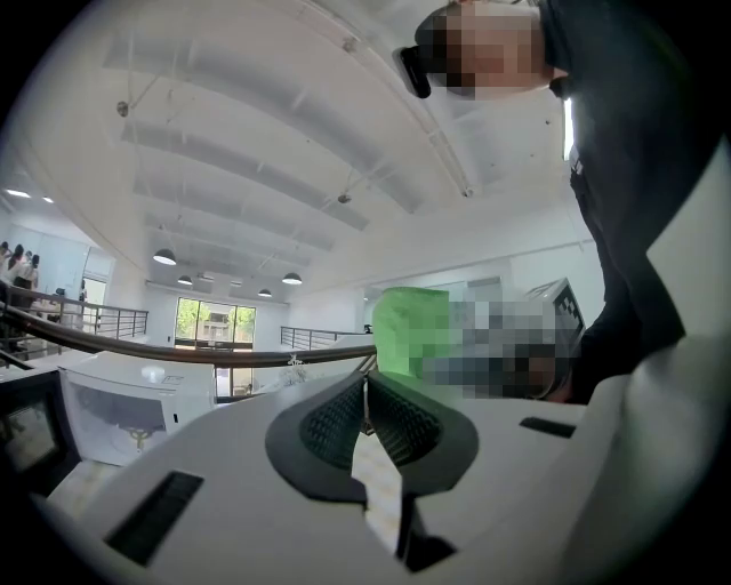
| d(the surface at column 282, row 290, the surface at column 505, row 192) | 23.7 ft |
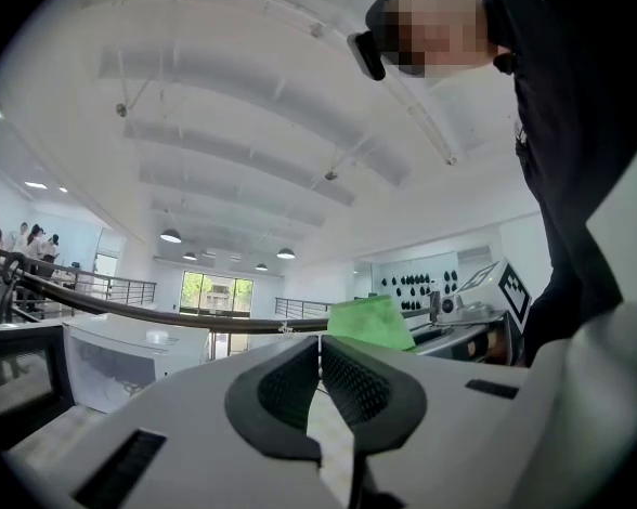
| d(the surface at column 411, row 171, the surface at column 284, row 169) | 8.6 ft |
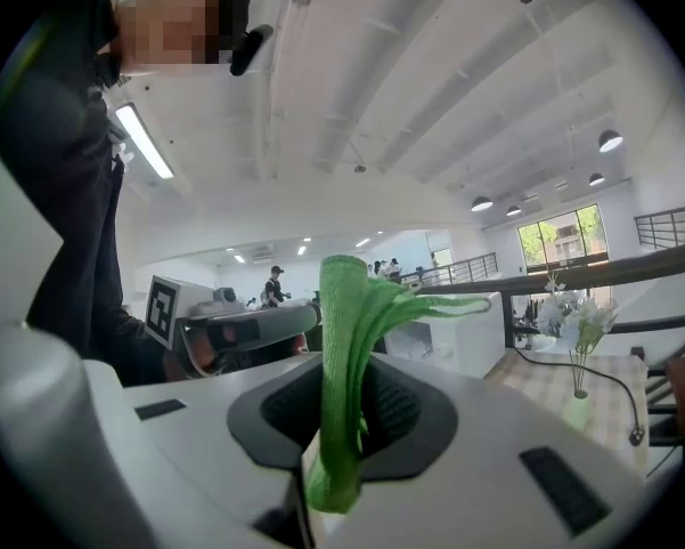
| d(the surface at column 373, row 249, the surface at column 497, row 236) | 15.5 ft |
